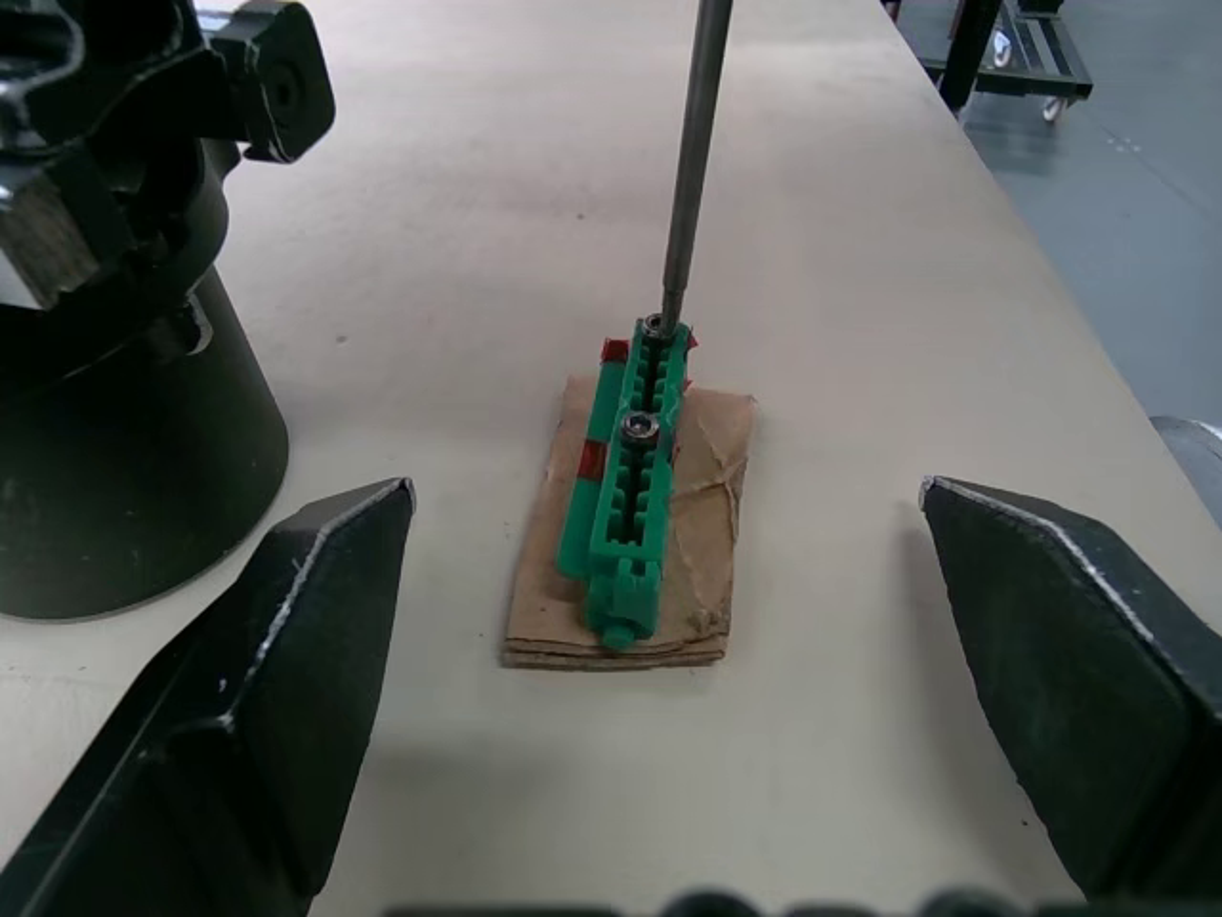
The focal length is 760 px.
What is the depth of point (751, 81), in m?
0.210
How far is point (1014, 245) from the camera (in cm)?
15.6
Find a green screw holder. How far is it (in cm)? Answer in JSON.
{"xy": [613, 539], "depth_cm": 9.0}
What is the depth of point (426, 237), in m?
0.157
